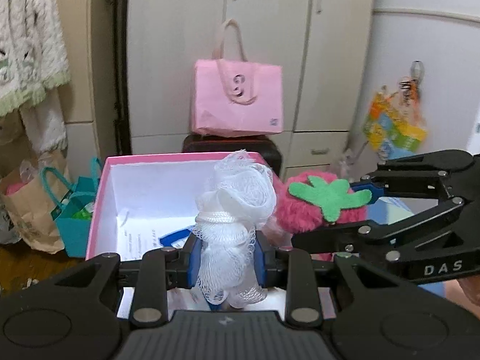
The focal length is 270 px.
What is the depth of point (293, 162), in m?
1.260
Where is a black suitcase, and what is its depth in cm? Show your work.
Position in the image: (196, 143)
Edges: (188, 135), (282, 158)
Size in pixels = √((282 − 188)² + (158 − 135)²) = 97 px
True size ≈ 35.7 cm
Depth = focal length × true size / size in pixels = 270 × 35.7 / 97 = 99.4 cm
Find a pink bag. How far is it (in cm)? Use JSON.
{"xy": [238, 99], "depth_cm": 90.7}
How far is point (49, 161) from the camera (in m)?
0.890
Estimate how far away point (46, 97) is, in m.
0.842
